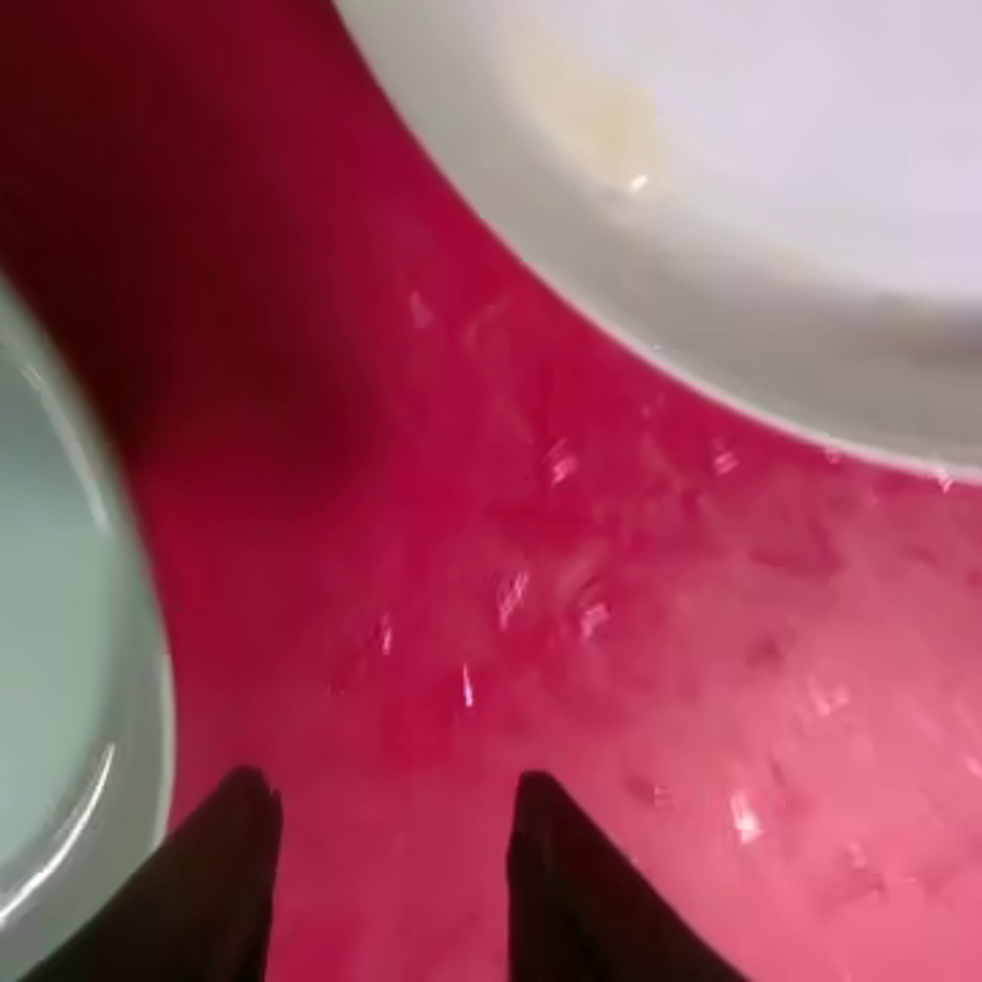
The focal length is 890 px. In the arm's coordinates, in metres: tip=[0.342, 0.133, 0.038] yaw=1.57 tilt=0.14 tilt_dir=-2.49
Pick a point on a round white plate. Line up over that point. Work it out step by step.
Round white plate: pixel (887, 192)
Where the gripper would land: (409, 629)
Error right in the image ≈ 0.057 m
Error up in the image ≈ 0.064 m
Image right, in the arm's axes = (cos(yaw), sin(yaw)) = (cos(1.57), sin(1.57)) = (0.001, 1.000)
Image up, in the arm's axes = (-sin(yaw), cos(yaw)) = (-1.000, 0.001)
Move = error right × image right + error up × image up = 0.057 × (0.001, 1.000) + 0.064 × (-1.000, 0.001) = (-0.064, 0.057) m
New position = tip + move = (0.342, 0.133) + (-0.064, 0.057) = (0.278, 0.190) m
Length of the move = √((-0.064)² + 0.057²) = 0.086 m
Lined up before moving (within 0.02 m)? 0.086 ≥ 0.02, so no
